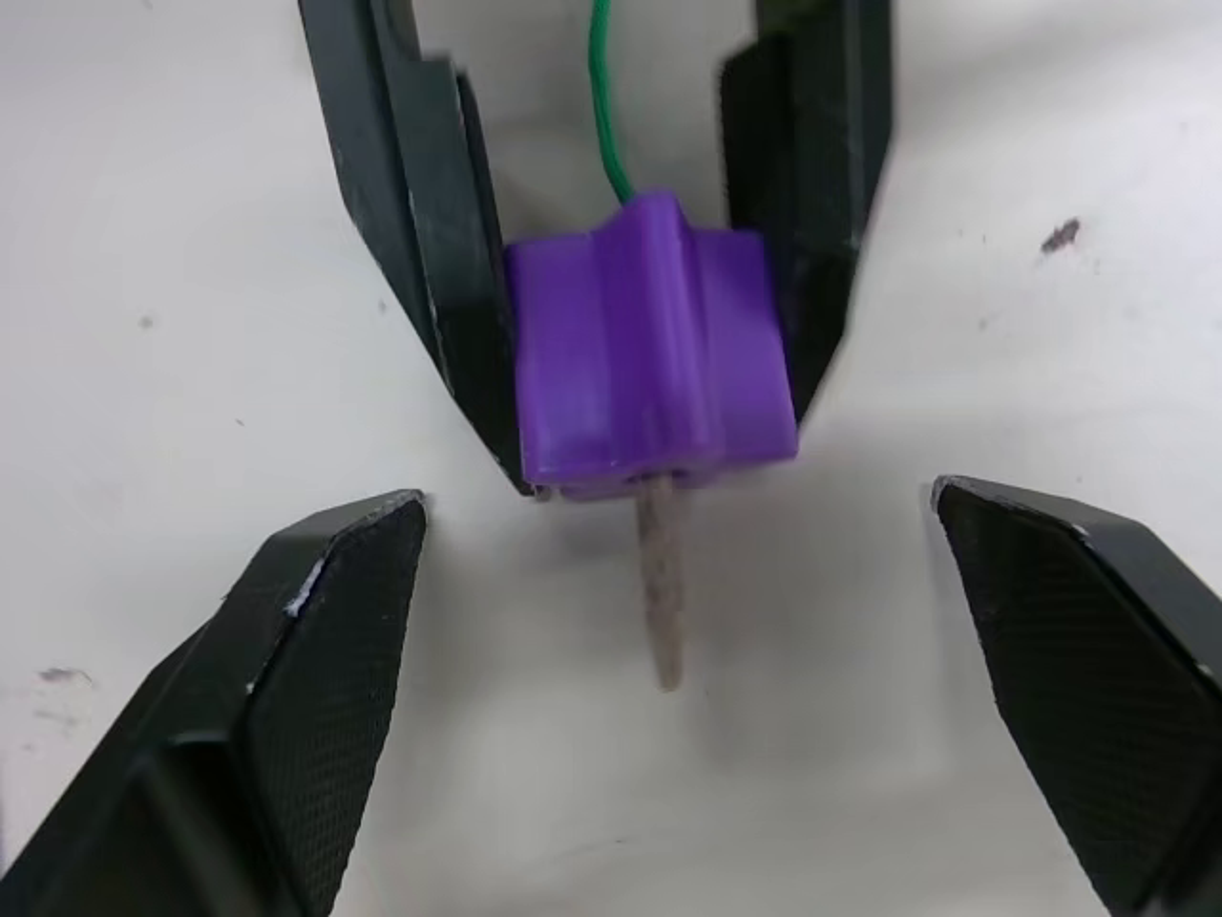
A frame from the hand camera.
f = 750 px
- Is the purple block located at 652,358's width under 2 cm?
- no
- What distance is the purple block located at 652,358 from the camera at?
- 79 mm
